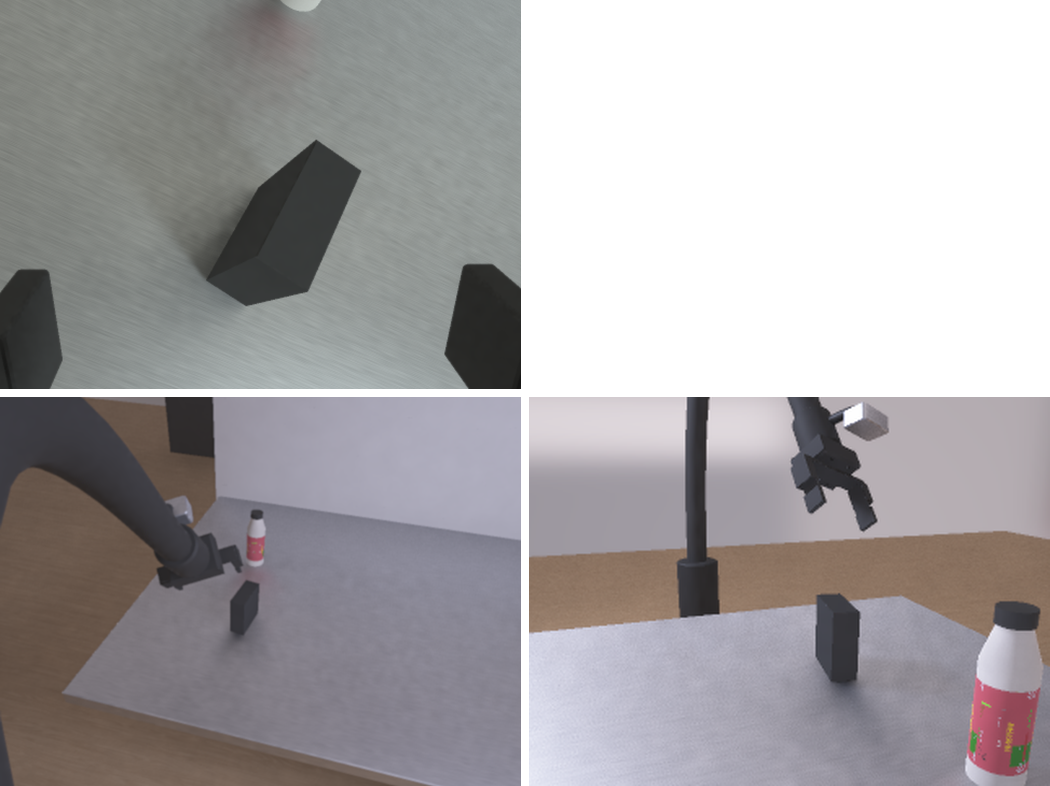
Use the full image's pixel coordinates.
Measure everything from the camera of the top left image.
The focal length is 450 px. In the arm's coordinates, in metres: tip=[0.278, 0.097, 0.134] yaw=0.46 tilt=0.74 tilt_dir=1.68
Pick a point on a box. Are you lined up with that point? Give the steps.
Box: at (285, 227)
Where the gripper would land if it went straight down: (143, 334)
Offset right in the image ~ 0.054 m
Offset up in the image ~ 0.047 m
Image right, in the arm's axes = (cos(yaw), sin(yaw)) = (cos(0.46), sin(0.46)) = (0.896, 0.444)
Image up, in the arm's axes = (-sin(yaw), cos(yaw)) = (-0.444, 0.896)
Move = offset right * image right + offset up * image up = 0.054 * (0.896, 0.444) + 0.047 * (-0.444, 0.896) = (0.028, 0.066) m
New position = tip + move = (0.278, 0.097) + (0.028, 0.066) = (0.306, 0.163) m
Length of the move = sqrt(0.028**2 + 0.066**2) = 0.072 m
Lined up (within 0.02 m)? 0.072 >= 0.02, so no
